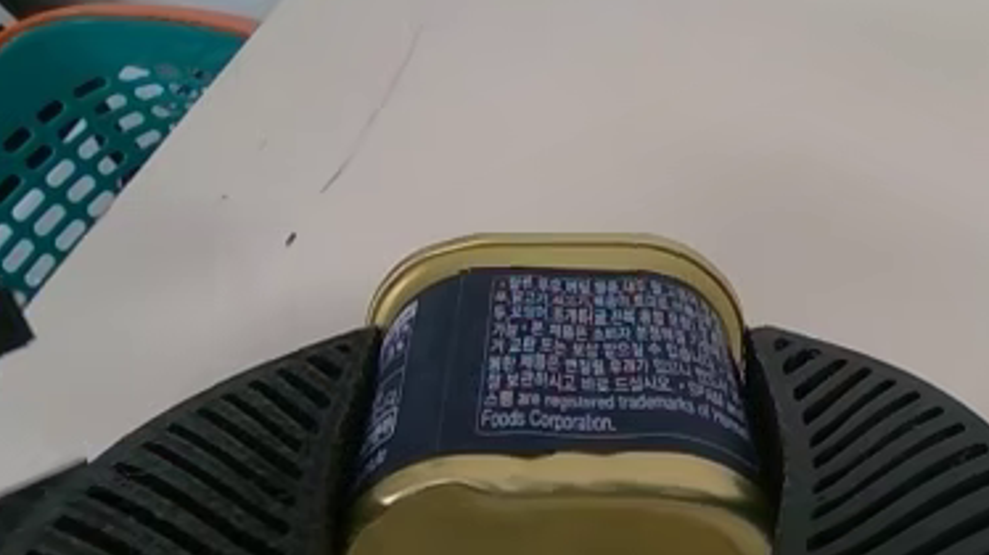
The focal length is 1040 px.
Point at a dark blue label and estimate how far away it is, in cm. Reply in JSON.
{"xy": [527, 360], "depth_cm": 10.6}
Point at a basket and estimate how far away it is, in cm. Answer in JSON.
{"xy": [22, 159], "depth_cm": 73.8}
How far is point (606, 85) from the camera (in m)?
0.441
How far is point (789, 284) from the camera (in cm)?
35.8
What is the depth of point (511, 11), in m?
0.492
